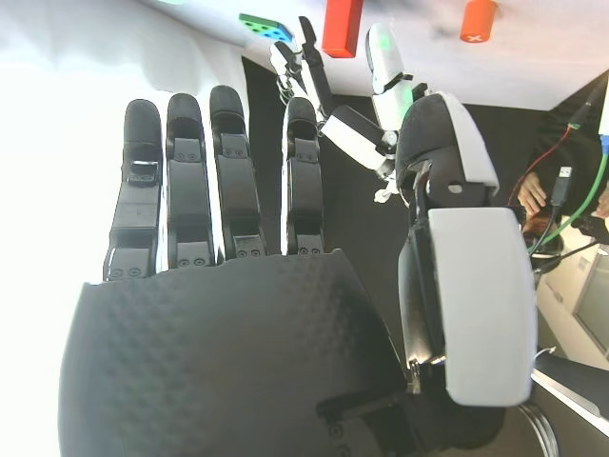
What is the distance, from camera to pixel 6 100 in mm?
305

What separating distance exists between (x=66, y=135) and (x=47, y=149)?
0.03m

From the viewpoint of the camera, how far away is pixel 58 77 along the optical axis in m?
0.34

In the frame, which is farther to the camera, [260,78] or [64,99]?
[260,78]

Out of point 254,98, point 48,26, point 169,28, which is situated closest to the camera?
point 48,26

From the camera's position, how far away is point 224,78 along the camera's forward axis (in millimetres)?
539

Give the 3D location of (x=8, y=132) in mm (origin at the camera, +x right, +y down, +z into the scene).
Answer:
(-330, -125, 315)

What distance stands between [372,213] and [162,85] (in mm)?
627

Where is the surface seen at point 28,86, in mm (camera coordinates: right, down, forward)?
(-310, -178, 317)

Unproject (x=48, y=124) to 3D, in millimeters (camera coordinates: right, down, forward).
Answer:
(-306, -144, 342)

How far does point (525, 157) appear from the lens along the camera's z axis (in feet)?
2.81

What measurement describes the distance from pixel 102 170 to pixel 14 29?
171mm

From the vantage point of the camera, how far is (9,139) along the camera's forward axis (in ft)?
1.04

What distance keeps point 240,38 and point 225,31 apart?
3.0 centimetres

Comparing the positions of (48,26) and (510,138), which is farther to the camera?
(510,138)

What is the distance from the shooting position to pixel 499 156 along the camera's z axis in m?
0.86

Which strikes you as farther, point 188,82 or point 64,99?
point 188,82

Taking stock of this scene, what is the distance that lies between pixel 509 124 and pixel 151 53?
90.8 cm

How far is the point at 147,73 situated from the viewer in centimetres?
42.3

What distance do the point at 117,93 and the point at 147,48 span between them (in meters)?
0.09

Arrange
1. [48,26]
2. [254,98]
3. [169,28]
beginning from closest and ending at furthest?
1. [48,26]
2. [169,28]
3. [254,98]

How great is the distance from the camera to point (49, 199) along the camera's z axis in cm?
36.5

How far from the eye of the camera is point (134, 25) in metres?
0.40
